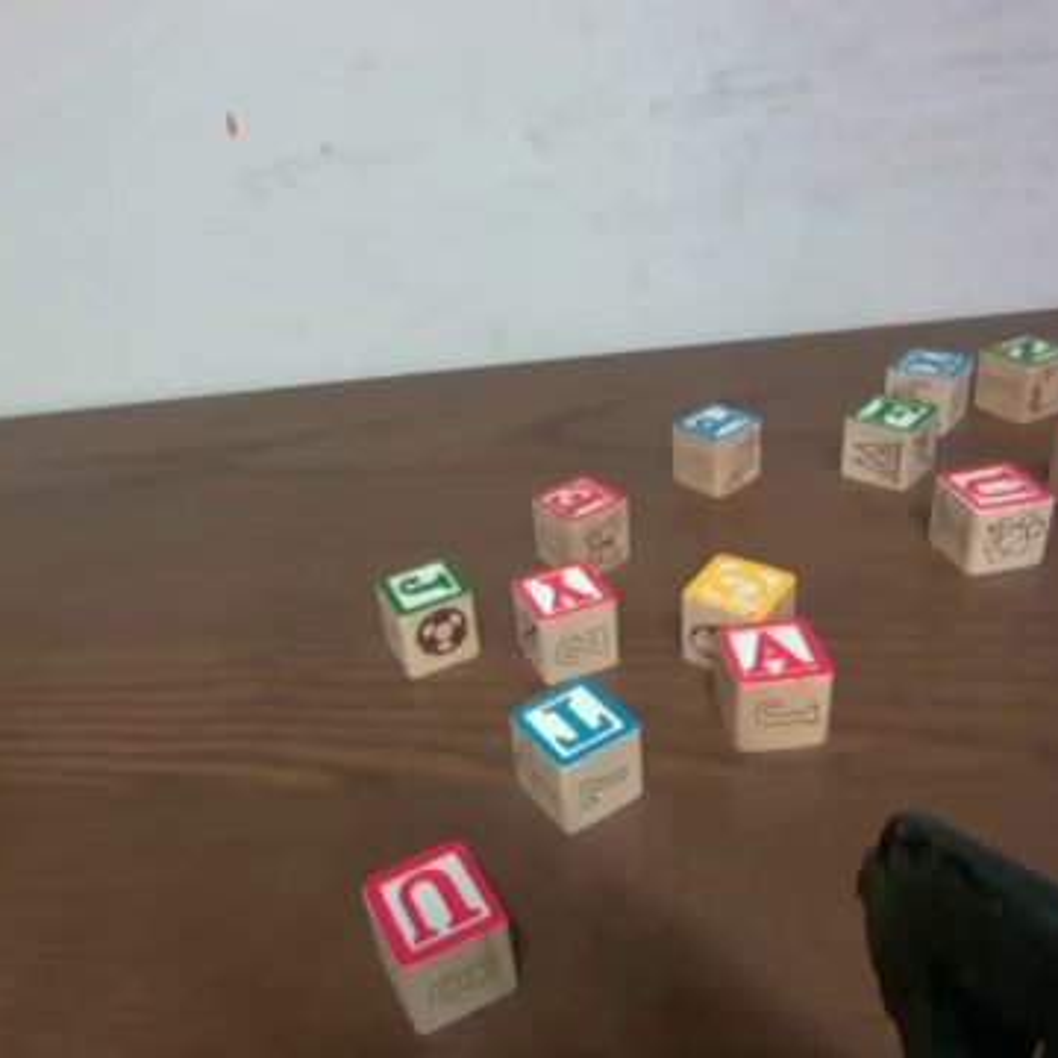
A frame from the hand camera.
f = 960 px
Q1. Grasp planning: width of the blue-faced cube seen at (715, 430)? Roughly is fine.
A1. 4 centimetres.

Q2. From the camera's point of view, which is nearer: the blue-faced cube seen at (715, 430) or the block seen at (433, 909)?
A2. The block.

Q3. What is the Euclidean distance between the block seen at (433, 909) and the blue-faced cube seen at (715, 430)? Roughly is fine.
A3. 27 centimetres.

